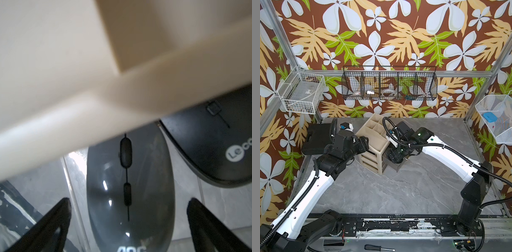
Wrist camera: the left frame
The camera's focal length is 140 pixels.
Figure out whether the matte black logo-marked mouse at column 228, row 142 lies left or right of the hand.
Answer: Right for the matte black logo-marked mouse at column 228, row 142.
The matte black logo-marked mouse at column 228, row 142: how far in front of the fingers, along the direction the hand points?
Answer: 0.7 centimetres in the pointing direction.
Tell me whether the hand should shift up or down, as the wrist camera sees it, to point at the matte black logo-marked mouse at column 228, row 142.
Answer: Up, in the image.
